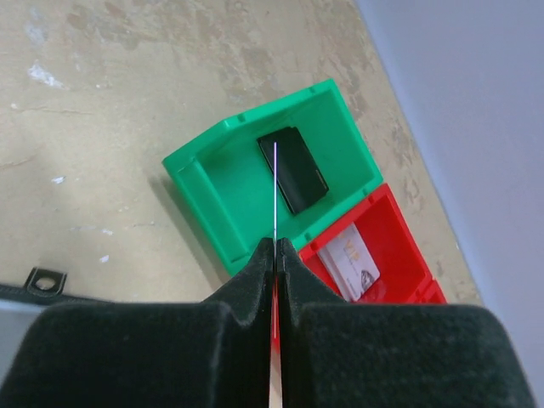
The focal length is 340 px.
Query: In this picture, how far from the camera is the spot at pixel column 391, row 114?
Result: 51.5 centimeters.
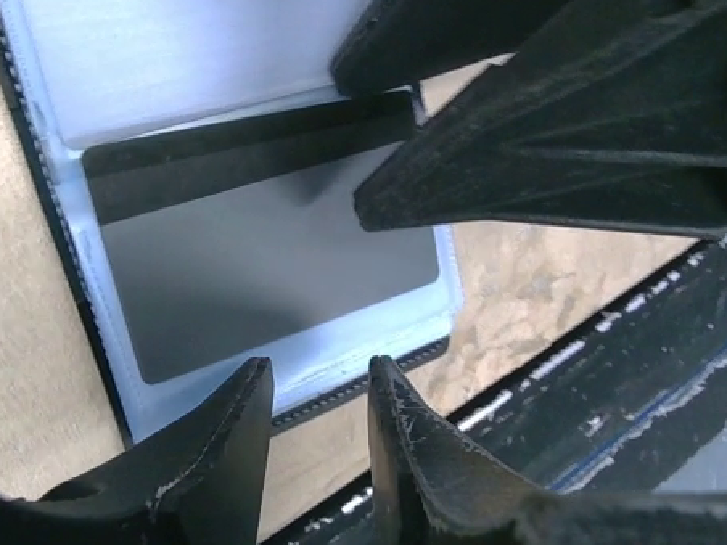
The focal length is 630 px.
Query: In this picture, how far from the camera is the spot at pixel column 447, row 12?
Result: 14.1 centimeters.
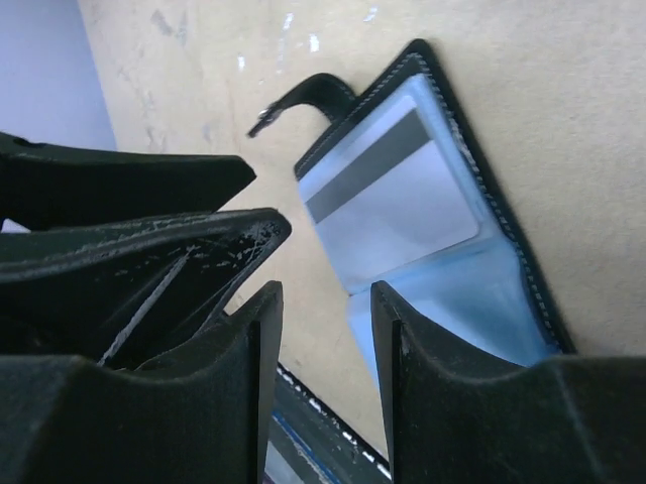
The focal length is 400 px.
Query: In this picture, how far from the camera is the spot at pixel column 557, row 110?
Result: 10.8 centimeters.
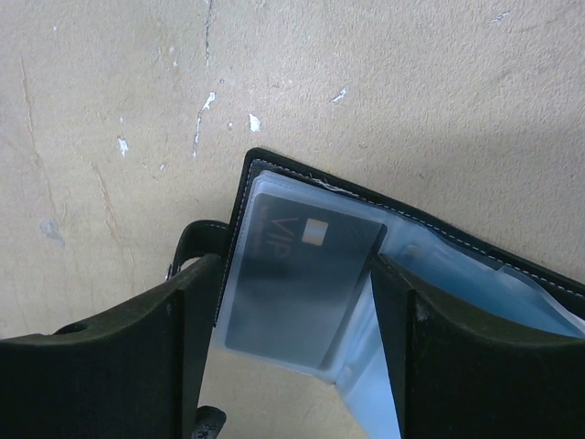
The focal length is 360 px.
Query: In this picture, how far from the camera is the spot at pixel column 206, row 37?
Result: 14.0 centimeters.
